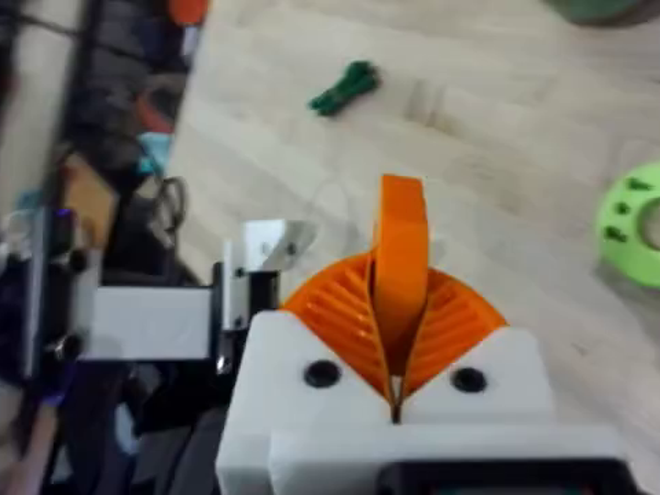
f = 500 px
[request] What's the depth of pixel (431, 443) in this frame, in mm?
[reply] Around 108 millimetres.
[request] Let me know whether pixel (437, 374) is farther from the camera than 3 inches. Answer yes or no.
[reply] Yes.
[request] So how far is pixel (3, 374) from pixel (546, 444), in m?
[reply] roughly 1.159 metres
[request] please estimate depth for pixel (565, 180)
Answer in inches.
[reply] 15.9 inches.
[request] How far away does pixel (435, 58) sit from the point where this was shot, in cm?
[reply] Approximately 52.3 centimetres.
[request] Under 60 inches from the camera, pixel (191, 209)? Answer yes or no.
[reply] Yes.
